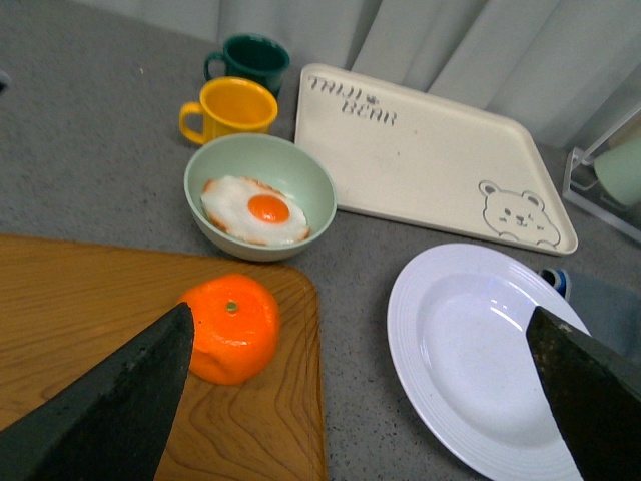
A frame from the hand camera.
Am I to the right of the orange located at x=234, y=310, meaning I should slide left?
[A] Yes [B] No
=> [A]
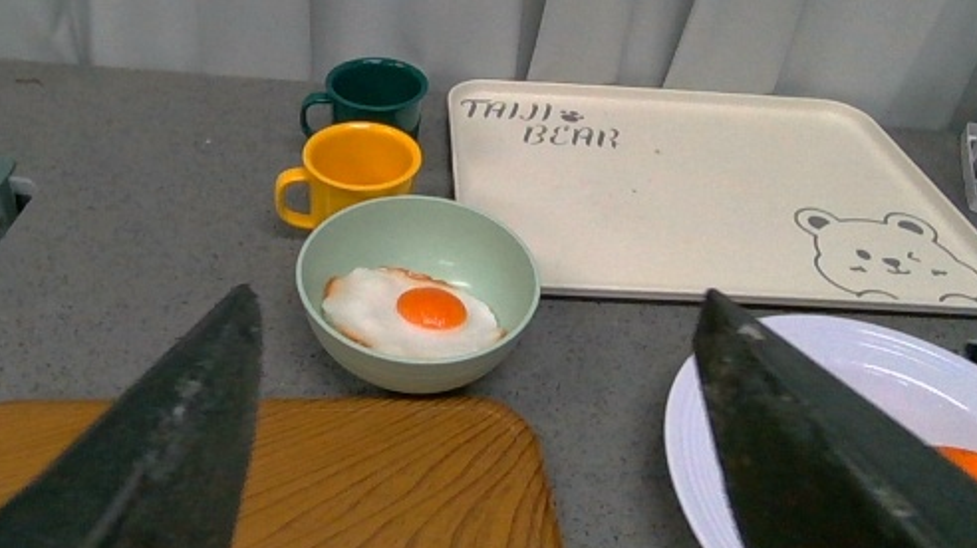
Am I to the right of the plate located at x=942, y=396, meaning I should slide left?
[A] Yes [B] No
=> [B]
